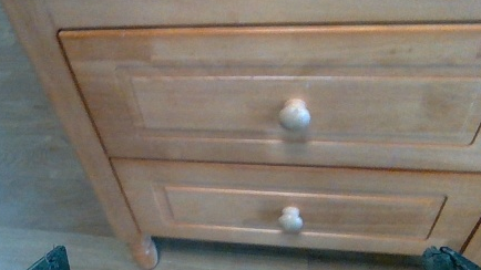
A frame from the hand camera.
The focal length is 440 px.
If the image is split into two equal columns numbered 0 and 1 from the left, which holds the drawer at pixel (388, 211), column 0 or column 1? column 1
If the gripper slid straight sideways into the round knob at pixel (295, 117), which side of the round knob, as the camera sees it, would not take the hit, right or left? right
Taking the round knob as zero, is the gripper's sideways error toward the camera's left or right? left
